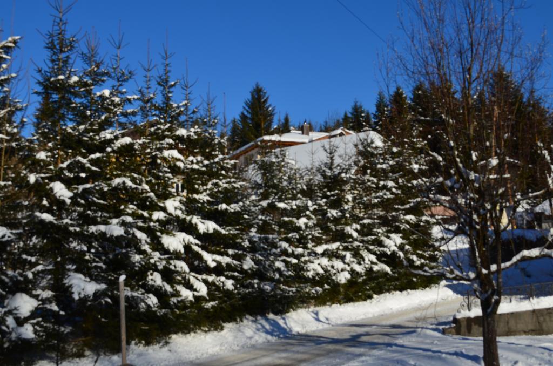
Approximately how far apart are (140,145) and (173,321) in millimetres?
5510

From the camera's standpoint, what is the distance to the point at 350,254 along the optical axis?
21.1 metres

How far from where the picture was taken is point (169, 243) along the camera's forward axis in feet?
43.4

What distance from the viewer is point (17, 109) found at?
11305mm

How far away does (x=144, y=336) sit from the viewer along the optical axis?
12.5 m

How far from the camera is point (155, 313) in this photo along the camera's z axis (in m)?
12.5

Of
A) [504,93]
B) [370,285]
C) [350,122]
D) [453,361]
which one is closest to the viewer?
[504,93]

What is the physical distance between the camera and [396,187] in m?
24.1

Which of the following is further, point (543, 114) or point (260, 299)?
point (260, 299)

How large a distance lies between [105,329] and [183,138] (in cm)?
706

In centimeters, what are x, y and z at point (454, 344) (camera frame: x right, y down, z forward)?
(459, 415, 1199)

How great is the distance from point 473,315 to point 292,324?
6.07m

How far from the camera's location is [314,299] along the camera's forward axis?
65.3 feet

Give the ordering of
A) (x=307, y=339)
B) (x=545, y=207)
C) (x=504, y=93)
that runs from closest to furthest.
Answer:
(x=504, y=93), (x=307, y=339), (x=545, y=207)

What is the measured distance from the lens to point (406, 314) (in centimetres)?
1912

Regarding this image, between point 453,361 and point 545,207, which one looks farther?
point 545,207

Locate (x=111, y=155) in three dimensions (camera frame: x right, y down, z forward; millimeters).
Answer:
(-4581, -757, 12922)

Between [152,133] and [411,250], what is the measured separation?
14.5 metres

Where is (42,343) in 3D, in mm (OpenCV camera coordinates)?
(-5054, 3469, 10047)

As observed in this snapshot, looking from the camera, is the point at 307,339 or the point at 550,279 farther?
the point at 550,279

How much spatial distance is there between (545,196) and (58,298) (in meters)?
10.9

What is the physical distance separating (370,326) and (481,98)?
1128cm

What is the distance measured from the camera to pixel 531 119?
7.86m
